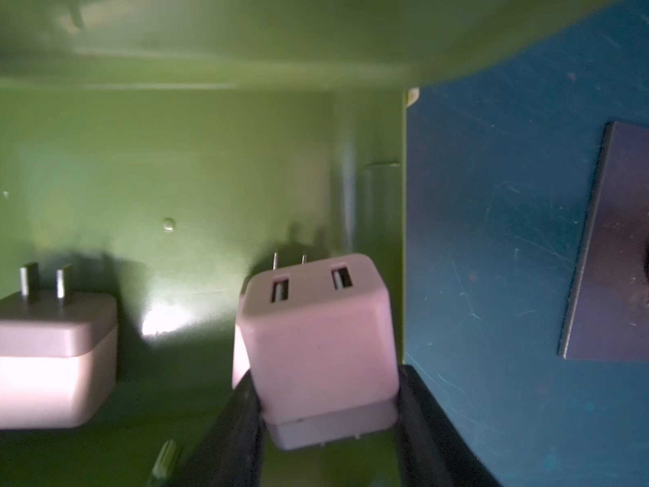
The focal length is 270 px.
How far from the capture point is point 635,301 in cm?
18.6

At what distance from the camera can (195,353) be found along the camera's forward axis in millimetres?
137

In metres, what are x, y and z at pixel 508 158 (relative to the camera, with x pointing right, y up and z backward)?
(0.106, 0.045, -0.159)

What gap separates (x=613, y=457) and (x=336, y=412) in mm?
256

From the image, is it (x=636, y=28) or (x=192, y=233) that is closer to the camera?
(x=192, y=233)

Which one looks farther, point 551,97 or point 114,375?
point 551,97

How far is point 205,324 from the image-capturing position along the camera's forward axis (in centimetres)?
13.6

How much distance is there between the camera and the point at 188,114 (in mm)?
121

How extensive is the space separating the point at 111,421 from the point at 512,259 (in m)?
0.235

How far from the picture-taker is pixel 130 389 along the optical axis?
0.134m

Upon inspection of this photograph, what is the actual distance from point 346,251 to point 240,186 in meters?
0.061

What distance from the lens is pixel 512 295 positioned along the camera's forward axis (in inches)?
6.77

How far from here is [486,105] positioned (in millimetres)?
152

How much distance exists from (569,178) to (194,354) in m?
0.233

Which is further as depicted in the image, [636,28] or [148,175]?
[636,28]

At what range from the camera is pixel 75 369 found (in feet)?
0.345

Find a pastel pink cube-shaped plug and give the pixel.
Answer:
(318, 333)

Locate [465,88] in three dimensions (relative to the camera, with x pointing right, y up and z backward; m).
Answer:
(0.076, 0.078, -0.149)
